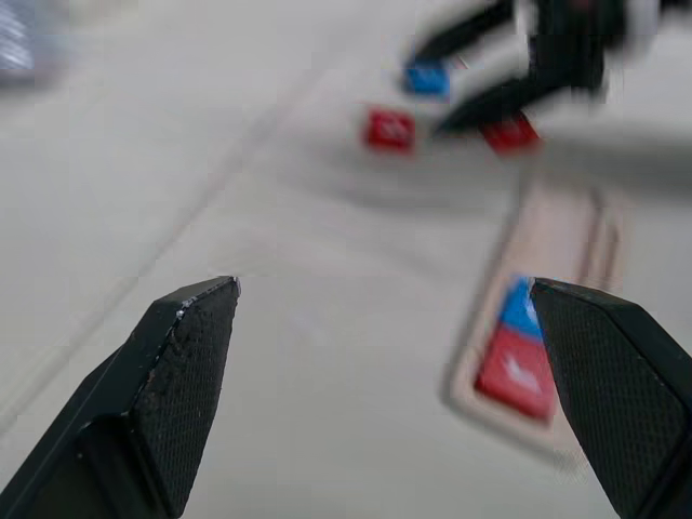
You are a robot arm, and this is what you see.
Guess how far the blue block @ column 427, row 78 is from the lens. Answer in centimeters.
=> 29.1
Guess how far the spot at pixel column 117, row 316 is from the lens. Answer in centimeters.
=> 18.2
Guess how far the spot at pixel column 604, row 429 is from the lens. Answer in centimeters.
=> 7.3
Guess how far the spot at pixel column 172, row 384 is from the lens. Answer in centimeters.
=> 6.6
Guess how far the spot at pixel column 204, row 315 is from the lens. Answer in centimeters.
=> 8.1
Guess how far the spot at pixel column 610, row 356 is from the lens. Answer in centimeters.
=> 7.2
